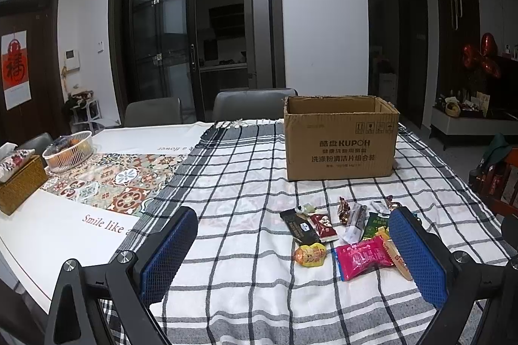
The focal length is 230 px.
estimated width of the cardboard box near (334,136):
23 centimeters
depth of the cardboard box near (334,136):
45 centimeters
